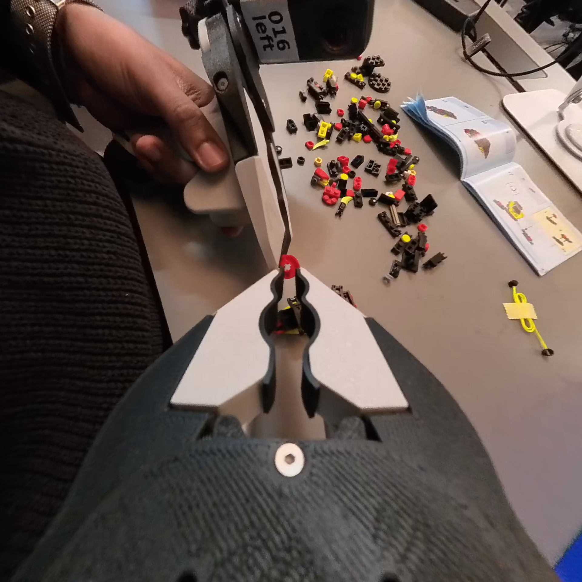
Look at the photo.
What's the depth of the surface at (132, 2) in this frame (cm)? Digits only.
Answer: 28.7
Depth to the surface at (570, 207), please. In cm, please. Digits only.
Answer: 31.0
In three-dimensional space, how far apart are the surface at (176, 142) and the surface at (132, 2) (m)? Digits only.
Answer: 0.292
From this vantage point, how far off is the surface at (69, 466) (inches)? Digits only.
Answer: 4.4
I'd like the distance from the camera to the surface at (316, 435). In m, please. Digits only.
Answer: 0.165
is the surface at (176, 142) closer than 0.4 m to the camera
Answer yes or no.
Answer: Yes.
